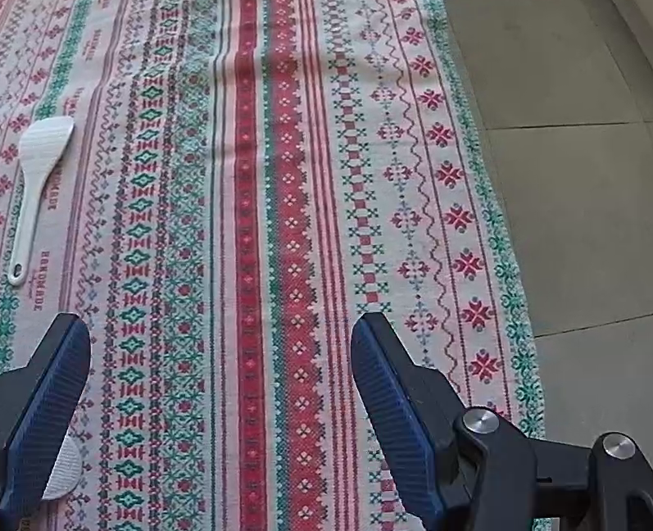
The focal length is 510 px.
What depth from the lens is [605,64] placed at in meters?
0.715

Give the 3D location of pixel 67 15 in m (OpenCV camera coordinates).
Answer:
(-0.234, -0.229, 0.377)

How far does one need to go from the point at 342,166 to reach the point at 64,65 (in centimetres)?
25.3

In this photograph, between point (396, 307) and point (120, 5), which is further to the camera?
point (120, 5)

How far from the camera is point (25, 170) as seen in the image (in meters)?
0.301

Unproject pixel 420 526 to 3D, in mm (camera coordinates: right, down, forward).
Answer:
(53, 133, 230)

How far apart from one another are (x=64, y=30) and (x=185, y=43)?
132 millimetres

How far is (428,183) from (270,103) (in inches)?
4.59

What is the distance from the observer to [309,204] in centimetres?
29.4

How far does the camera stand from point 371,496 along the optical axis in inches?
9.33

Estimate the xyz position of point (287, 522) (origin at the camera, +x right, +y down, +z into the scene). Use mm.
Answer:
(-14, 132, 233)

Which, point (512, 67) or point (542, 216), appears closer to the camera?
point (542, 216)

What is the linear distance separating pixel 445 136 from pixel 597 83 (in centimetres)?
58.3

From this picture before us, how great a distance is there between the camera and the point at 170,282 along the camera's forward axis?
279mm

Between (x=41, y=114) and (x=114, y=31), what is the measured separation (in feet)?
0.327

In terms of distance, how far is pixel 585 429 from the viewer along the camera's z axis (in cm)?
54.0

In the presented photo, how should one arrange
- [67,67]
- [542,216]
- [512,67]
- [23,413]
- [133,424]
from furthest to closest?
1. [512,67]
2. [542,216]
3. [67,67]
4. [133,424]
5. [23,413]

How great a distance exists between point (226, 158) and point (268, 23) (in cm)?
12.8

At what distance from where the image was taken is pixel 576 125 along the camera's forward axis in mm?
675

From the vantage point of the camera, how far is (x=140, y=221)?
0.965 ft

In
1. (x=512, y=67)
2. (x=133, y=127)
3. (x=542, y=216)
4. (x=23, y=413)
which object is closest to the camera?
(x=23, y=413)

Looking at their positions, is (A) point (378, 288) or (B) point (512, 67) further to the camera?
(B) point (512, 67)

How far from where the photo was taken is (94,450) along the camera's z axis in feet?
0.806
